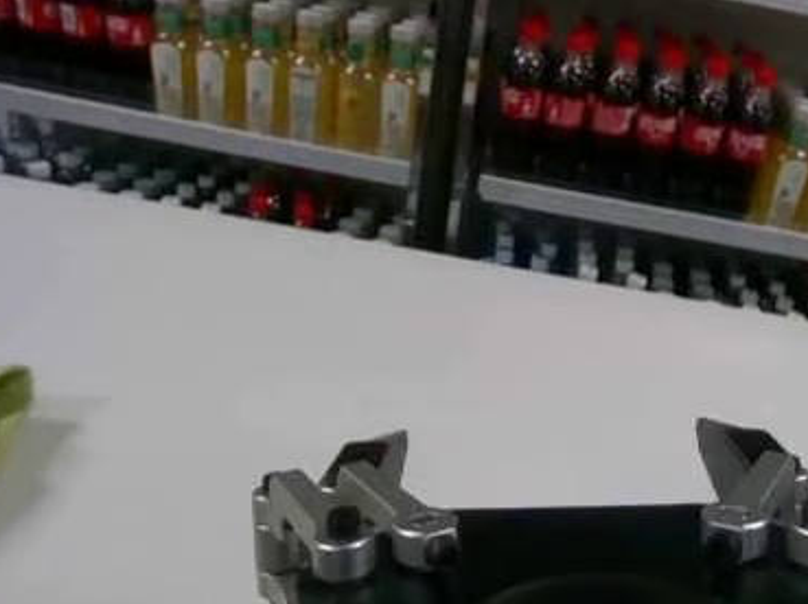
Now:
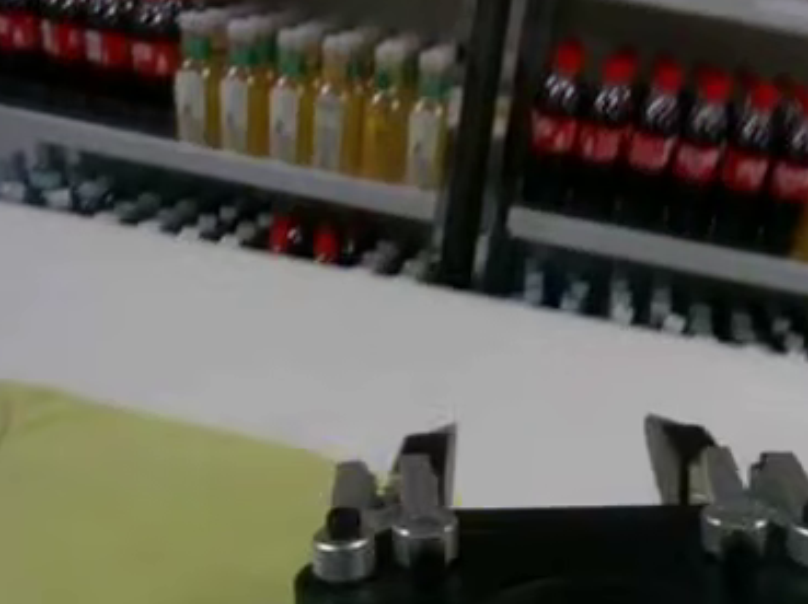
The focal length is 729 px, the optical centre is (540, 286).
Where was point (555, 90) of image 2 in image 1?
[521, 61]
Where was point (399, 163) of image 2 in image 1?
[373, 131]
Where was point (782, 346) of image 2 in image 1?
[738, 302]
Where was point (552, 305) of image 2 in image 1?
[523, 265]
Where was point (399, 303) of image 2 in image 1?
[381, 261]
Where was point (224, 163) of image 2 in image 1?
[201, 132]
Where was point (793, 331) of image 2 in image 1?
[748, 287]
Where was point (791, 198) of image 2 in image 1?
[745, 161]
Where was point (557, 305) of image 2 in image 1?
[527, 265]
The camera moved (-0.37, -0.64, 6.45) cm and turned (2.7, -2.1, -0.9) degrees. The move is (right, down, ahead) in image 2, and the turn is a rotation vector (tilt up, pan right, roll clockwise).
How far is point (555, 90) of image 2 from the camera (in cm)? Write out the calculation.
In image 1: (521, 61)
Lens distortion: small
Without the rotation = (521, 61) rotated by (-2.7, 2.1, 0.9) degrees = (551, 98)
Shift in y = 98 − 90 = 8 px, too small to triangulate
Estimated depth ≈ 103.0 cm
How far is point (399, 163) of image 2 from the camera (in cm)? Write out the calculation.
In image 1: (373, 131)
Lens distortion: small
Without the rotation = (373, 131) rotated by (-2.7, 2.1, 0.9) degrees = (404, 165)
Shift in x = 404 − 399 = 5 px, too small to triangulate
Estimated depth ≈ 109.7 cm
